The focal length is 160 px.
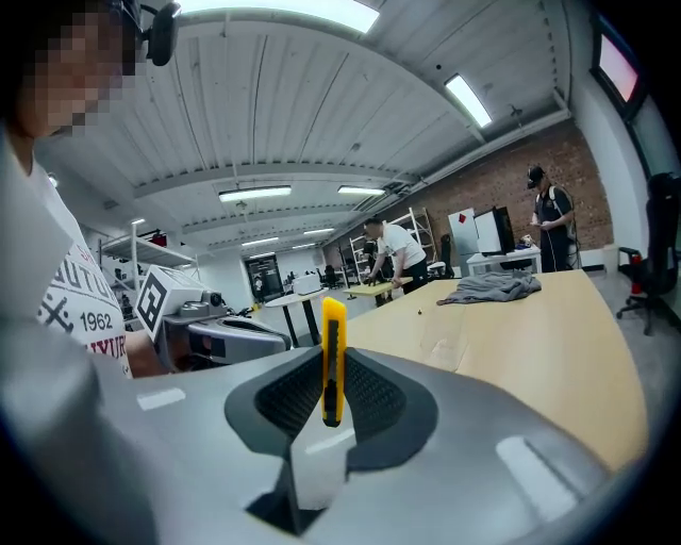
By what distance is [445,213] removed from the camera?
3.46m

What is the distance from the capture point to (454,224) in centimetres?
279.4

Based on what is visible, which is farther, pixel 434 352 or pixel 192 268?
pixel 192 268

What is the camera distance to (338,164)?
278.6 centimetres

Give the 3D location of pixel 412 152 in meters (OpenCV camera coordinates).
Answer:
(1.523, -2.407, 2.676)

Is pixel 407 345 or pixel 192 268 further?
pixel 192 268

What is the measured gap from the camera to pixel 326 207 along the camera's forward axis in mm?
4750

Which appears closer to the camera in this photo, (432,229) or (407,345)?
(407,345)

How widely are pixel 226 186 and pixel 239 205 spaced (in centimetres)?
45.7

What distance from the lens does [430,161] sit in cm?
304.6

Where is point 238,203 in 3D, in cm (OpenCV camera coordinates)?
(-180.1, -122.2, 254.7)

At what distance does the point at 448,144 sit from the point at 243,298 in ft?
22.51

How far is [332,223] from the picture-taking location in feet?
17.59

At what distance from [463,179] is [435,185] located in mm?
744

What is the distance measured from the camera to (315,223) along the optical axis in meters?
5.31

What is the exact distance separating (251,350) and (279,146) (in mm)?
2722

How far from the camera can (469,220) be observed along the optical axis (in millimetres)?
2517
